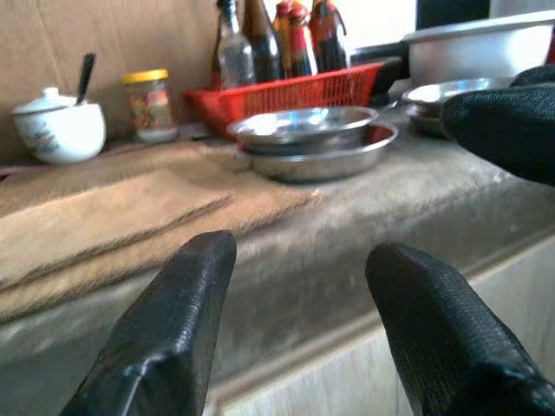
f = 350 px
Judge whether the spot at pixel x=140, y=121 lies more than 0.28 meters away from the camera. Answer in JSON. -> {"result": true}
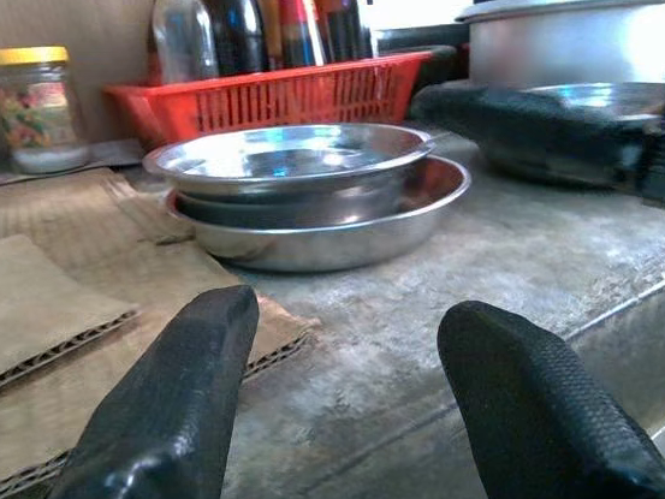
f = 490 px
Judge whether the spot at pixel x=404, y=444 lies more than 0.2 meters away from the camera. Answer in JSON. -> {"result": false}
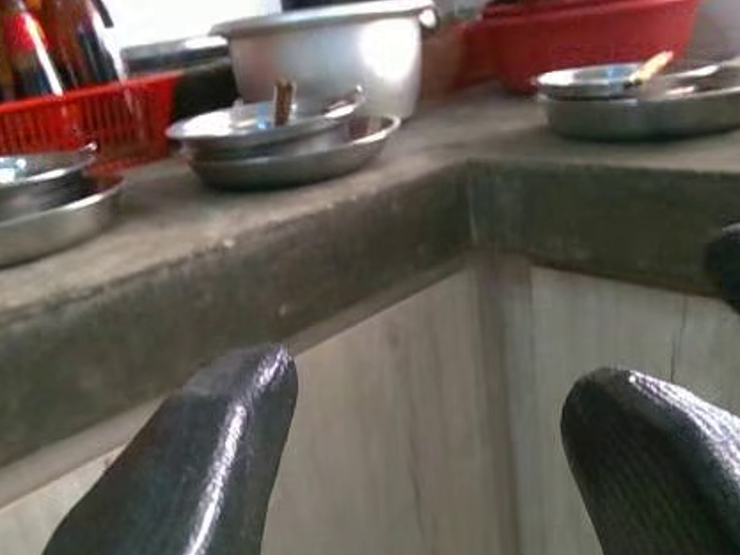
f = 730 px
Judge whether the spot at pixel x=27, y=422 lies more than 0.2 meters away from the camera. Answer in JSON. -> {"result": true}
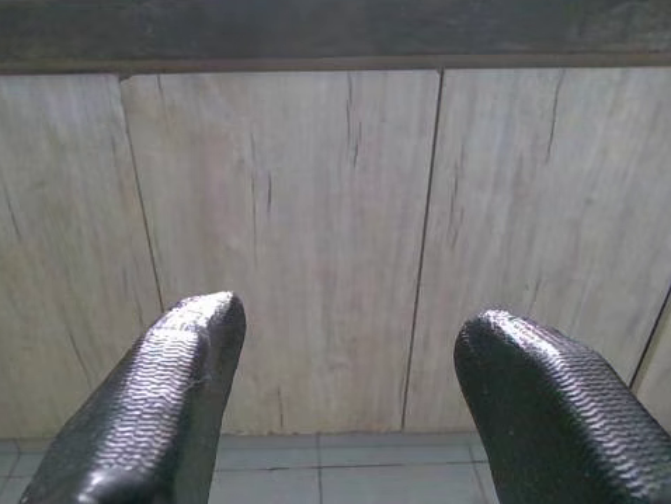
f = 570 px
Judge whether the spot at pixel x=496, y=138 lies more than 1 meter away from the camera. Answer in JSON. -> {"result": false}
